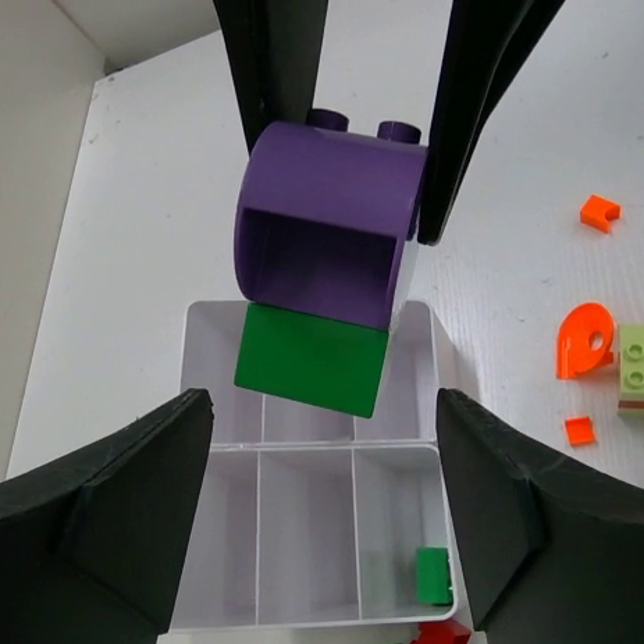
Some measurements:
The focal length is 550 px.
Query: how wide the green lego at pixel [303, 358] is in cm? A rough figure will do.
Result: 2 cm
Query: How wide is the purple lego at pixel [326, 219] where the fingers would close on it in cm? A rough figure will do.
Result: 3 cm
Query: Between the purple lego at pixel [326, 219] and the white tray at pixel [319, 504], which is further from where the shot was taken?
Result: the white tray
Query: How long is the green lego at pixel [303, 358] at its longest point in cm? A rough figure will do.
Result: 3 cm
